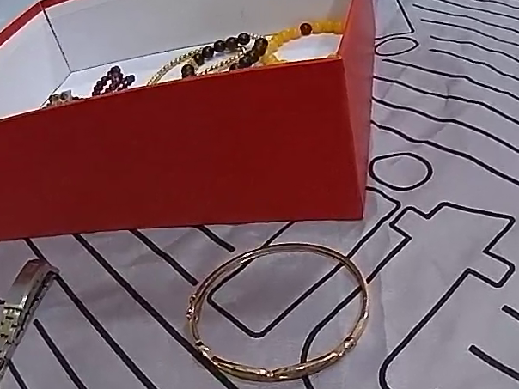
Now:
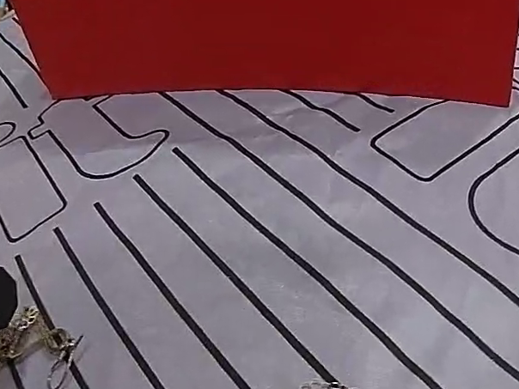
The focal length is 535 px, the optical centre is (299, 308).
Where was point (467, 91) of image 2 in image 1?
[313, 211]
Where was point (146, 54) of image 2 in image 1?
[3, 208]
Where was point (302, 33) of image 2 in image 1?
[132, 178]
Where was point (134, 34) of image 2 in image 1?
out of view
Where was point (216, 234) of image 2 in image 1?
out of view
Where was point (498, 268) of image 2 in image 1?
out of view
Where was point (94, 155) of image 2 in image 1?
out of view
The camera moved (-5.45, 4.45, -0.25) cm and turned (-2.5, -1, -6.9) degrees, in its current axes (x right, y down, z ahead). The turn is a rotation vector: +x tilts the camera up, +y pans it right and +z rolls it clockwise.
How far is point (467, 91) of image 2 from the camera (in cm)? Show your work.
In image 1: (313, 211)
Lens distortion: too large to triangulate
Depth by eye ≈ 19.6 cm
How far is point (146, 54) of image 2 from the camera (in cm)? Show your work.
In image 1: (3, 208)
Lens distortion: too large to triangulate
Depth by eye ≈ 21.5 cm
